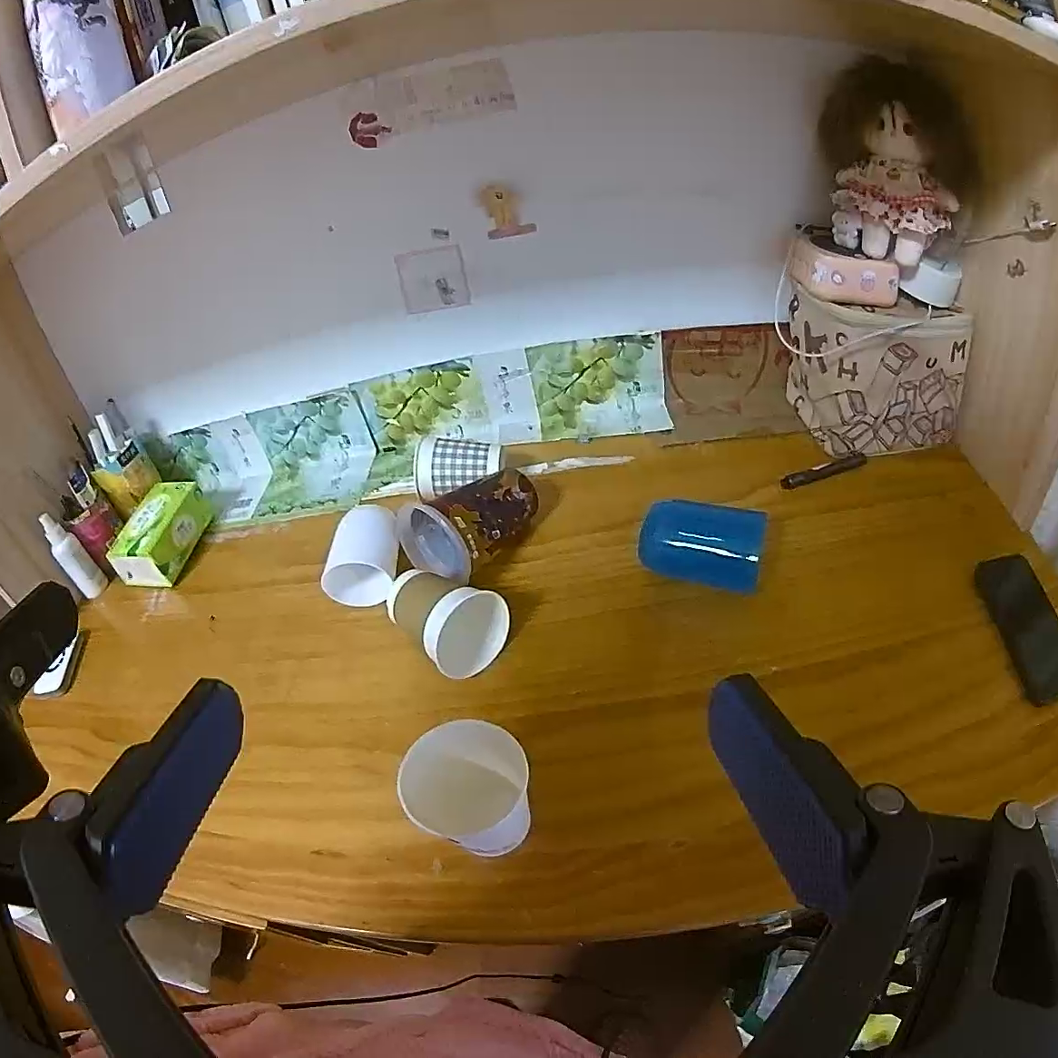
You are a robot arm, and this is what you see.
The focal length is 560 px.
Give me the width of the blue plastic cup at (701,546), please. Give it in mm.
Answer: 67
What's the distance from my viewpoint to the blue plastic cup at (701,546)? Give it in mm.
Answer: 423
